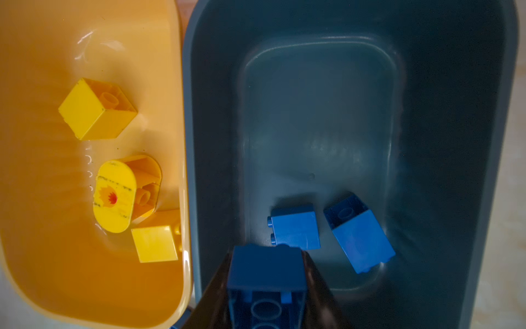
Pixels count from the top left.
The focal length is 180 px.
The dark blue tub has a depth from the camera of 0.156 m.
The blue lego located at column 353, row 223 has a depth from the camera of 0.137 m.
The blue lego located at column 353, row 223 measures 0.031 m across.
